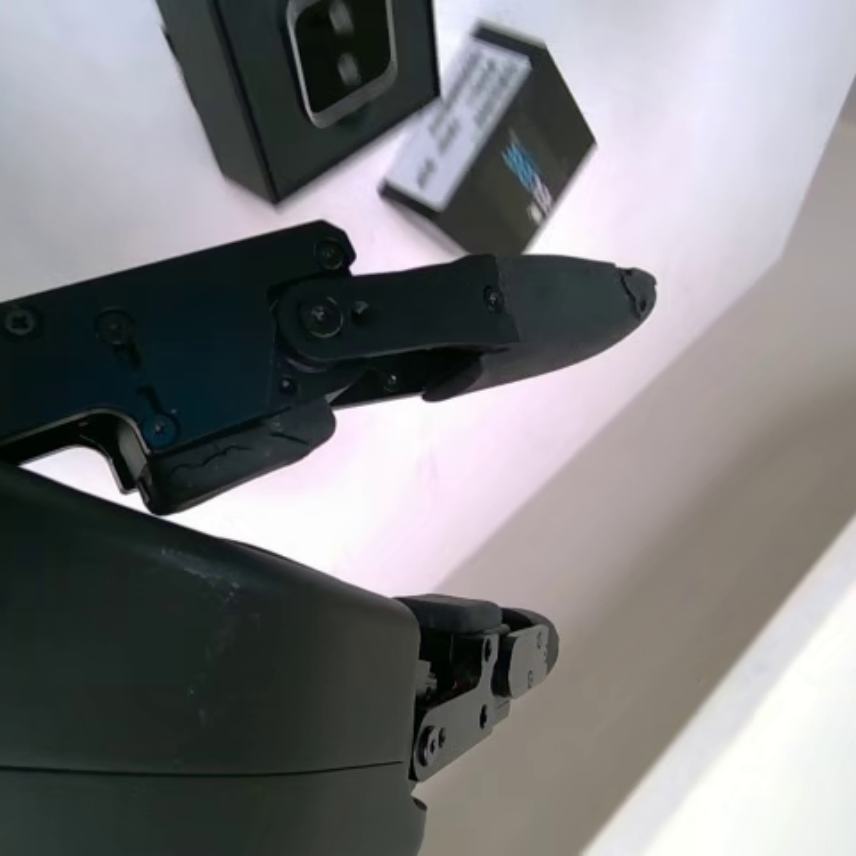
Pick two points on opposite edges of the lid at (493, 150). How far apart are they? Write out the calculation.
True span ≈ 9.0 cm
Endpoints: (443, 232), (552, 58)
Span in the image = √((552 - 443)² + (232 - 58)²) = 205 px
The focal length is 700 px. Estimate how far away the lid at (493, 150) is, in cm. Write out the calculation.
Depth = focal length · true span / span in the image = 700 · 9.0 / 205 = 30.7 cm
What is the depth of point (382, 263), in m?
0.353
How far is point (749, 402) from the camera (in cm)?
67.0
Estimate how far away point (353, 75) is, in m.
0.245
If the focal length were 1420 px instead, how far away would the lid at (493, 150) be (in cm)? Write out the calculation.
Depth = focal length · true span / span in the image = 1420 · 9.0 / 205 = 62.3 cm
